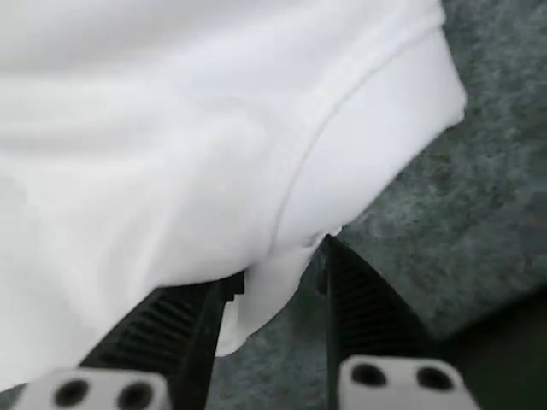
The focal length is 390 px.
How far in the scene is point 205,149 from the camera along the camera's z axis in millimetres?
116

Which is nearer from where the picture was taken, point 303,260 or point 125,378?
point 125,378

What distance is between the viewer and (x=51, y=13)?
10.2 cm

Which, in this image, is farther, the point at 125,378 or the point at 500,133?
the point at 500,133

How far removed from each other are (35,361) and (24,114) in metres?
0.100

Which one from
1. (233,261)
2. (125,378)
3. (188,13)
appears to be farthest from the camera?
(233,261)

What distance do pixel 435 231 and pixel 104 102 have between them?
0.112 m

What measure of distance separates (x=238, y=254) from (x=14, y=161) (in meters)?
0.076

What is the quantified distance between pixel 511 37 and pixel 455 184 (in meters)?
0.044

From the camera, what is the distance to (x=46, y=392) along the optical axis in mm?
70

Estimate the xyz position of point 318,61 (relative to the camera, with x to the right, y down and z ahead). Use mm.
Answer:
(13, -38, 105)

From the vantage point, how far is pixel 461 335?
0.489ft

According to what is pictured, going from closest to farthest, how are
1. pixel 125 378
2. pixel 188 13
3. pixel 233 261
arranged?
pixel 125 378, pixel 188 13, pixel 233 261

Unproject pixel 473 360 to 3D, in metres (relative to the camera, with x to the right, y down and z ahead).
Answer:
(0.075, 0.059, 0.144)

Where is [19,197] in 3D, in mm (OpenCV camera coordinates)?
(-81, -1, 126)

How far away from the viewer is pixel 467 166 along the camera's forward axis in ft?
0.397

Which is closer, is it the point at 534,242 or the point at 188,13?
the point at 188,13

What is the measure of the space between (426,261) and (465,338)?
1.49 inches

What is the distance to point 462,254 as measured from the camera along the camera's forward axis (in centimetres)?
13.5

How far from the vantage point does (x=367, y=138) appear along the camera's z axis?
4.40 inches

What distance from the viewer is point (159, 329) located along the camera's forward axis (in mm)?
91

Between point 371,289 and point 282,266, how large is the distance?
3.6 cm

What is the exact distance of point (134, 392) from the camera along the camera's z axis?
0.237 feet
